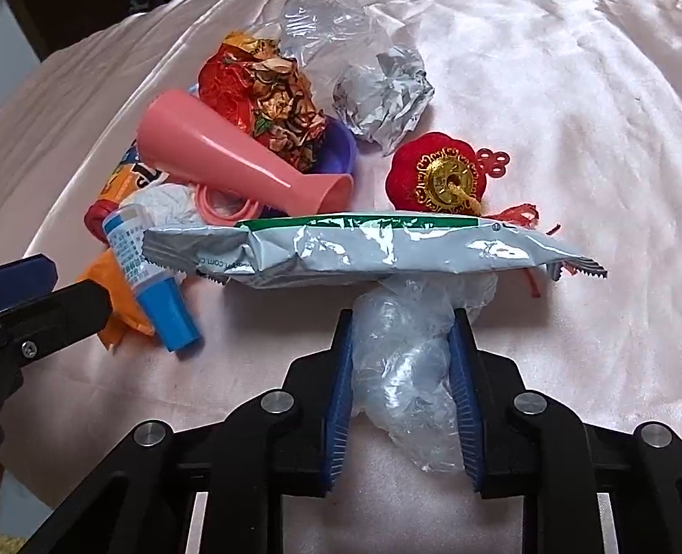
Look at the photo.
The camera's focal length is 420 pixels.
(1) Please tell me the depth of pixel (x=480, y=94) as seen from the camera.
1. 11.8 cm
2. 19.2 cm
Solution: 2.
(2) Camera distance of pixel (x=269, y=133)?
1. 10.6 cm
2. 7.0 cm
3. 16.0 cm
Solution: 3.
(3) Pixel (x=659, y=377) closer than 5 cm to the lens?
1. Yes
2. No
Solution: 2.
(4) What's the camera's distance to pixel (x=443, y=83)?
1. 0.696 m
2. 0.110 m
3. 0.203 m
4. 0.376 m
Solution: 3.
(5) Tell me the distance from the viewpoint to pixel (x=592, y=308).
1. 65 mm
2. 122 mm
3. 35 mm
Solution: 2.
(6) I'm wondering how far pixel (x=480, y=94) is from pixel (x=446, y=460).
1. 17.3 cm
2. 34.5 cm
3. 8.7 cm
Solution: 1.
